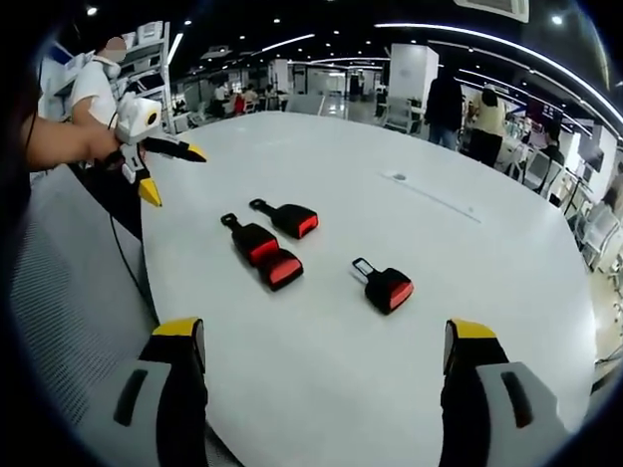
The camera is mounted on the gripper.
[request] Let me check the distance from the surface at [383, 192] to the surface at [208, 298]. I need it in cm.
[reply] 45.6 cm
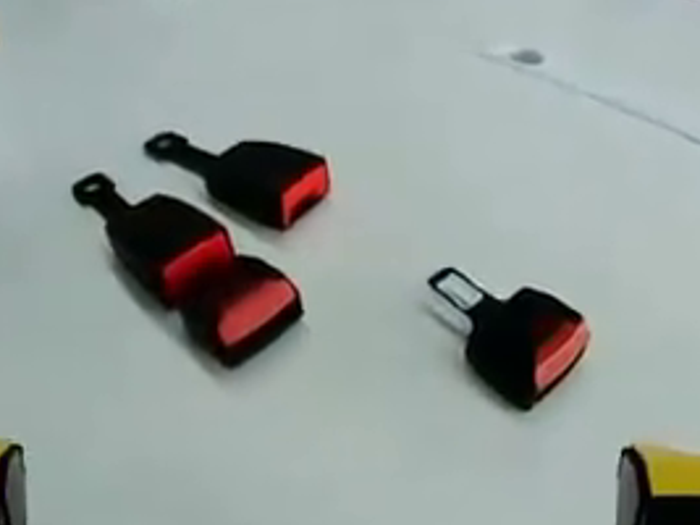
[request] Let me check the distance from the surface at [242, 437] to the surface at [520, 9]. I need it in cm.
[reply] 72.8 cm
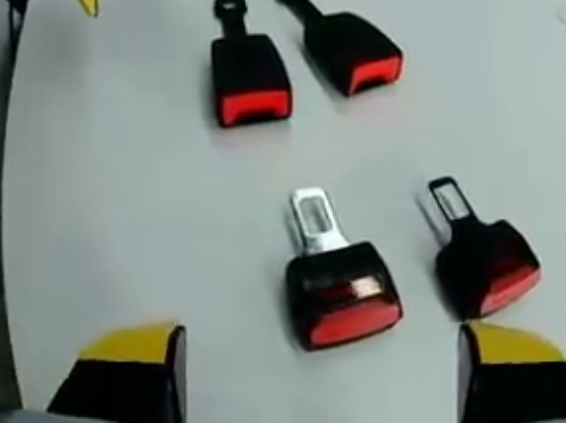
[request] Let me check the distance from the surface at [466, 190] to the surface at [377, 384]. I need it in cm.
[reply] 14.9 cm
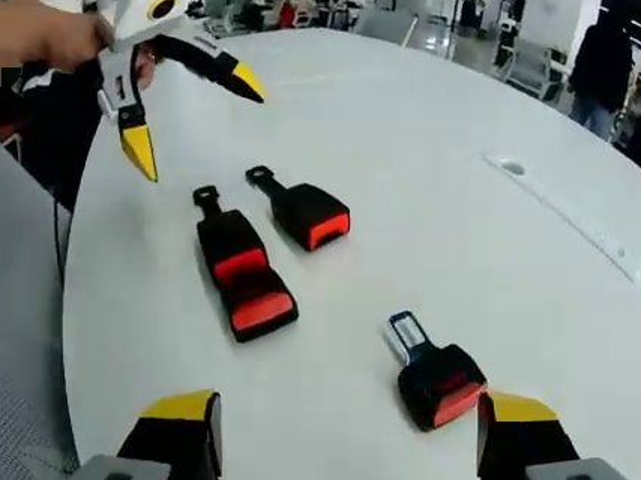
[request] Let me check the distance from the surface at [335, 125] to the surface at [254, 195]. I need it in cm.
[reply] 22.9 cm
